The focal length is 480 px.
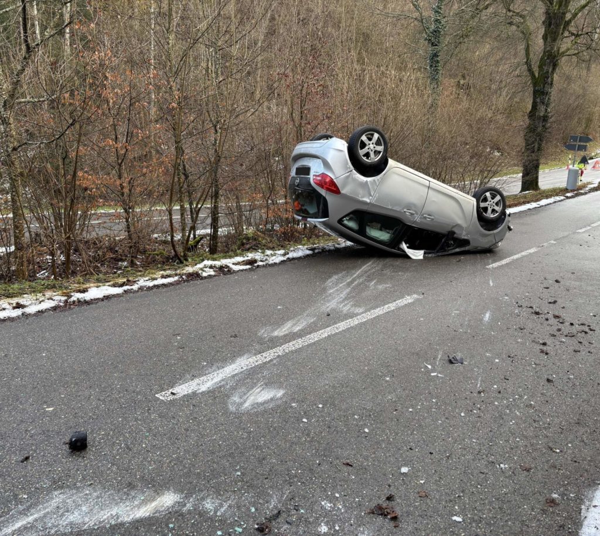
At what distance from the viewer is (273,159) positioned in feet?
32.5

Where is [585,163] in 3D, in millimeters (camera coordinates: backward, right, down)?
(-26453, 15843, -5829)

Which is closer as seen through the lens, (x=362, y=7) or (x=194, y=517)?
(x=194, y=517)

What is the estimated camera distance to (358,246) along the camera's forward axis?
374 inches

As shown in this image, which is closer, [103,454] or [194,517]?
[194,517]

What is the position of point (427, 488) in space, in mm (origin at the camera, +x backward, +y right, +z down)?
(-2703, 724, 1255)

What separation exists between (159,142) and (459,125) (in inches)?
357

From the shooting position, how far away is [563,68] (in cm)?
2356

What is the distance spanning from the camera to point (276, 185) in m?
10.1

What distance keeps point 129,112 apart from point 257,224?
12.4 feet

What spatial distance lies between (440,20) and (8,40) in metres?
14.2

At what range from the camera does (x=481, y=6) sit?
742 inches

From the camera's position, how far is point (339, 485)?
107 inches

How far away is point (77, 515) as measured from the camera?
2439 millimetres

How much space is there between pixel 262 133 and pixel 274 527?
27.8 feet

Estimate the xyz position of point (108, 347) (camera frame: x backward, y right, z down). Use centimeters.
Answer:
(-442, -178, 74)

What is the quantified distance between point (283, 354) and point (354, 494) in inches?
72.0

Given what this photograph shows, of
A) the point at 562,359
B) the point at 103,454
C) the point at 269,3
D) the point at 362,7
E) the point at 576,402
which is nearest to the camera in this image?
the point at 103,454

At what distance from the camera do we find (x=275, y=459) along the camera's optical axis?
115 inches

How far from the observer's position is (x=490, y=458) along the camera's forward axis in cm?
297

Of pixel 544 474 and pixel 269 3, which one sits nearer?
pixel 544 474

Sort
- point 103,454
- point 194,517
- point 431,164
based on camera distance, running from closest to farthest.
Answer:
point 194,517, point 103,454, point 431,164

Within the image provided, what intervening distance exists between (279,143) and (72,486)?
829 centimetres
